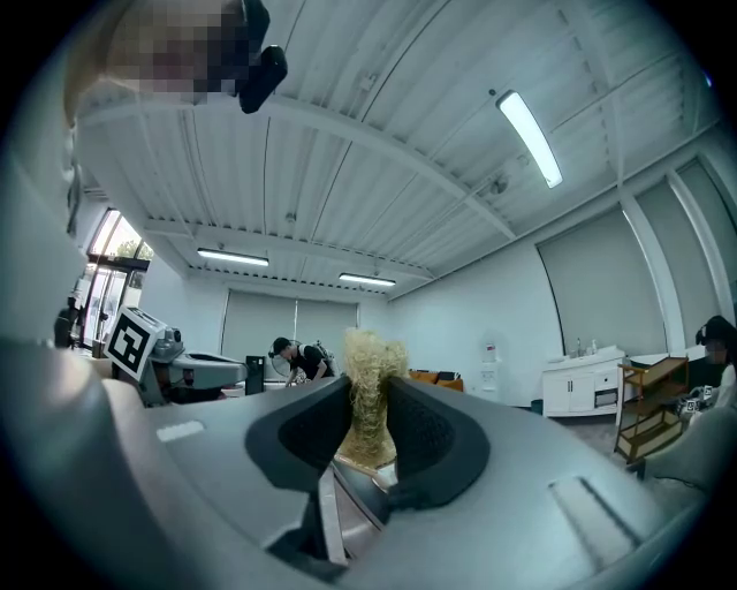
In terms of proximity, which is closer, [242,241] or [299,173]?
[299,173]

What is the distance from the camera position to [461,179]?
1.574 metres

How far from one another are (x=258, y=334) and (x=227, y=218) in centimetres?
282.7

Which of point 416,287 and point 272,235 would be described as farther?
point 416,287

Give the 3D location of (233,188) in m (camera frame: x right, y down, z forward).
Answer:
(-1.573, -1.175, 1.490)

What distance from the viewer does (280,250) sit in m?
2.484

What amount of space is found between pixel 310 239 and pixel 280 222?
0.523 metres

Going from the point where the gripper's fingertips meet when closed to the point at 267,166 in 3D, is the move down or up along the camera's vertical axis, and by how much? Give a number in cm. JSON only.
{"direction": "up", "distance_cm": 128.8}

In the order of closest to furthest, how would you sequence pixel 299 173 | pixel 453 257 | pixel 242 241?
pixel 299 173
pixel 242 241
pixel 453 257

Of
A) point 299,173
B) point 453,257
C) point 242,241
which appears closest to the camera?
point 299,173

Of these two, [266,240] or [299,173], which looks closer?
[299,173]

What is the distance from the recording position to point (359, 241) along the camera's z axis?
8.944 ft

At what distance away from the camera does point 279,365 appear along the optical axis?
3535 mm

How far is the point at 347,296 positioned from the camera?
487.7cm

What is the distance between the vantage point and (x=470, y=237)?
8.589 ft

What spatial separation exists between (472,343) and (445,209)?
2401mm

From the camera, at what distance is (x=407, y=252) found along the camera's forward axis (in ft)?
10.153

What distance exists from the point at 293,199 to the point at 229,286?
332.5 centimetres

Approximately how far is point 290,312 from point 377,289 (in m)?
2.464

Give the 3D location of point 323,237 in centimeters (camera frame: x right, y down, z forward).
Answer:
(-75.6, -83.8, 259.4)

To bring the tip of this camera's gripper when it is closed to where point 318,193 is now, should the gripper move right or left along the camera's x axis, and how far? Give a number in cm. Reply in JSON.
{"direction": "left", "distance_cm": 58.9}

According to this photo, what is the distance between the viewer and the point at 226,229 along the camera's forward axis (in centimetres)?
211.1

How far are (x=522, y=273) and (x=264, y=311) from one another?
5.399m

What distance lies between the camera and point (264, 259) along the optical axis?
2452 mm

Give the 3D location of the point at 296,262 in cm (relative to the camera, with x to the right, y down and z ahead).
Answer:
(-149.8, -58.8, 328.8)

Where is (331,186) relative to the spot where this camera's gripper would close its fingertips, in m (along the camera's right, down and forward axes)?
(-0.426, -1.187, 1.567)

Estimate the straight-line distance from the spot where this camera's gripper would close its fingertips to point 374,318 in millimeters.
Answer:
4967
